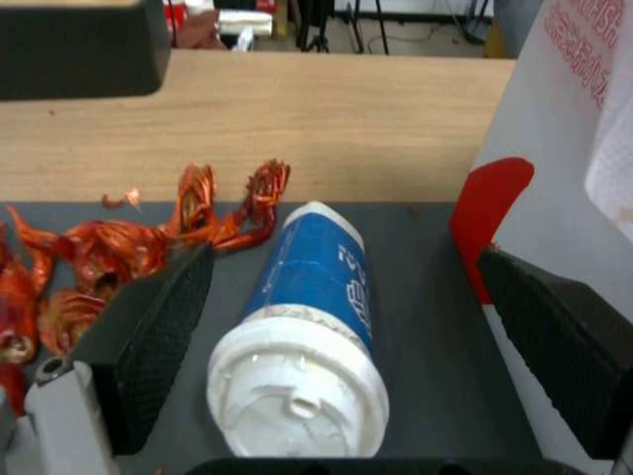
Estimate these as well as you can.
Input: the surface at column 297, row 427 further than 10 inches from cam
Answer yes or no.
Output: no
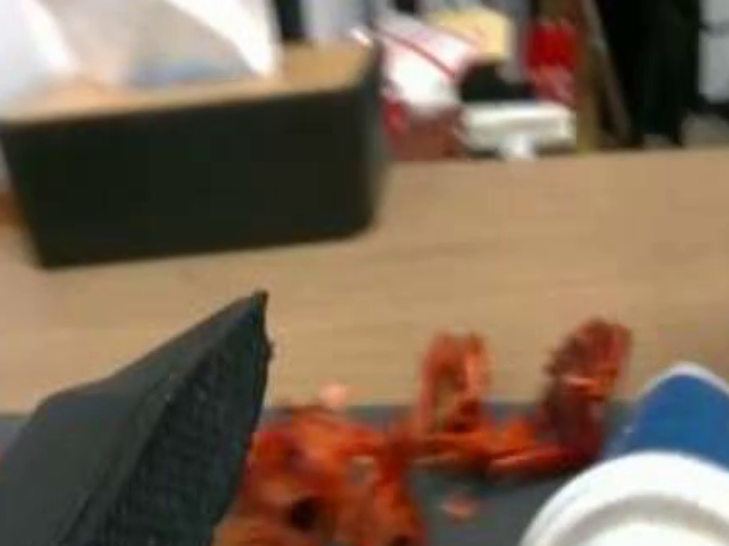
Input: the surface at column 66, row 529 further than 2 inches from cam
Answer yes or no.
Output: yes
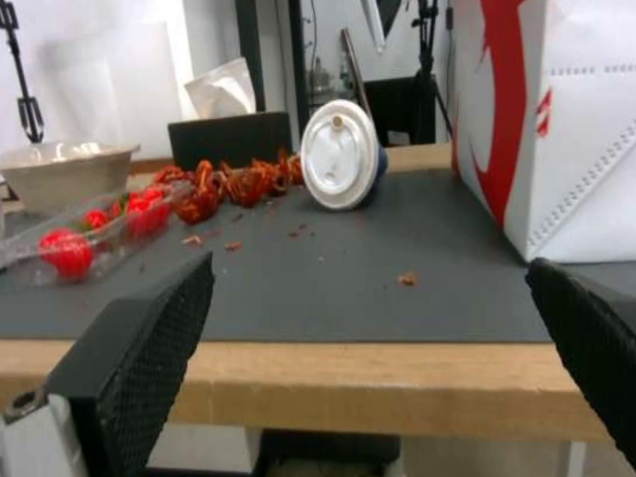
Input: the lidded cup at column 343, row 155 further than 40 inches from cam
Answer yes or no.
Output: no
